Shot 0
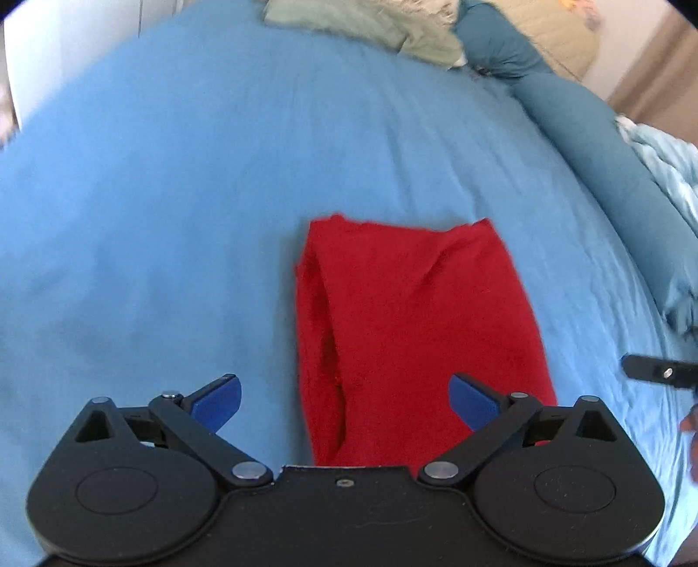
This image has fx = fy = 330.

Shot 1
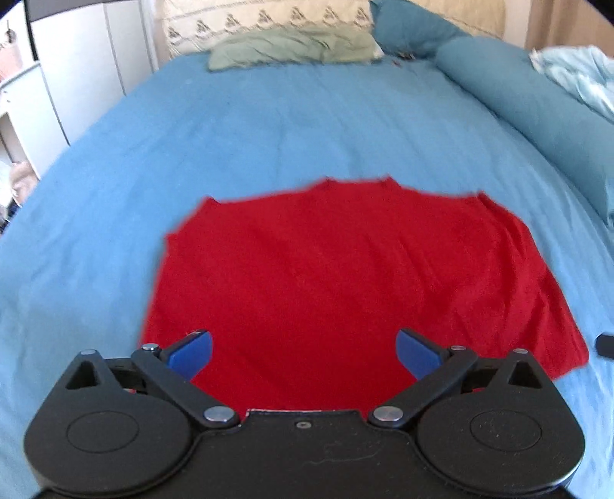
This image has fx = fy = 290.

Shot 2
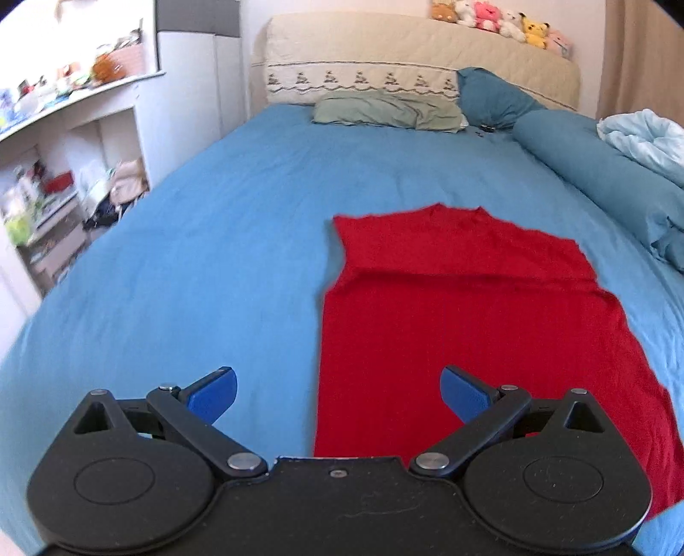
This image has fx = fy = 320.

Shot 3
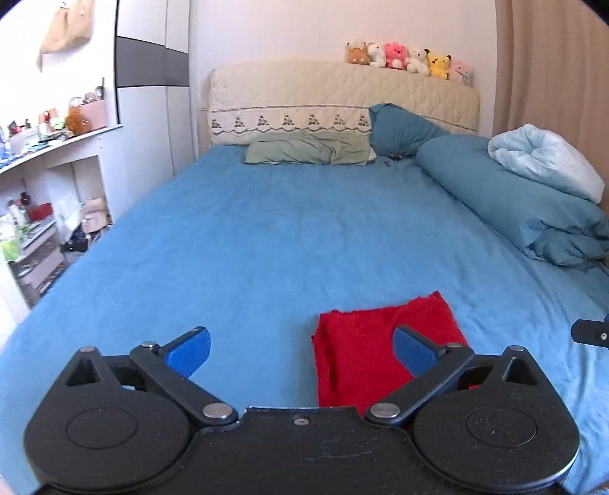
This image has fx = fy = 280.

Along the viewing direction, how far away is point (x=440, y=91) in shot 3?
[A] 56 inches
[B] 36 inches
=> [A]
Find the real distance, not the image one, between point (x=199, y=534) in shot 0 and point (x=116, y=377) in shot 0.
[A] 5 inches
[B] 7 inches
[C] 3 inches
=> [B]
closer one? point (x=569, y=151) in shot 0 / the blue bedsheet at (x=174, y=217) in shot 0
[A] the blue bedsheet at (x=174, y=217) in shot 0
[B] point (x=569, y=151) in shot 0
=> [A]
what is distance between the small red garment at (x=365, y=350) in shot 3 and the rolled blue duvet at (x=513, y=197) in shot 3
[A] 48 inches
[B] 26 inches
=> [B]
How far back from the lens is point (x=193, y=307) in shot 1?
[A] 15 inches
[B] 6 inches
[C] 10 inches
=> [C]
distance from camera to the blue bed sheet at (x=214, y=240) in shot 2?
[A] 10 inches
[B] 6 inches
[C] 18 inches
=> [C]
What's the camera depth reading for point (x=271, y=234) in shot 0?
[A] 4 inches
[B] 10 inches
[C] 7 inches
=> [B]
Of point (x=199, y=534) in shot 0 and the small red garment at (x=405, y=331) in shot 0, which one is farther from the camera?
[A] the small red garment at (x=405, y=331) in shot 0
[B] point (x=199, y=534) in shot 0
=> [A]
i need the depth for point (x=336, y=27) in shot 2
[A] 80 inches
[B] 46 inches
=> [B]
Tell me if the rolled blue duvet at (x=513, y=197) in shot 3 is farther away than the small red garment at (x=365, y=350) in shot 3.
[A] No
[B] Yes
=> [B]
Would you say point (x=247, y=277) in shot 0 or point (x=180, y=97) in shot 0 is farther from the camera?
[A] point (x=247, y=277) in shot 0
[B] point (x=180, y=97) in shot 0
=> [B]
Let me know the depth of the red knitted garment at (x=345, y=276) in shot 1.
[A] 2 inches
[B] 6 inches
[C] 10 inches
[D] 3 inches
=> [C]
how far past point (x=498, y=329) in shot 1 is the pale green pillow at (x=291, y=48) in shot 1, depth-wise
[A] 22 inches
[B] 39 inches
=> [A]
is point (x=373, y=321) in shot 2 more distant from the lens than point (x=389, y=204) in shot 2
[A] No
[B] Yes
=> [A]
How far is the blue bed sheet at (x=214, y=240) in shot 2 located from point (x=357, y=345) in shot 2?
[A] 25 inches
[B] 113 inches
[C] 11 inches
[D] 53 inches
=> [C]
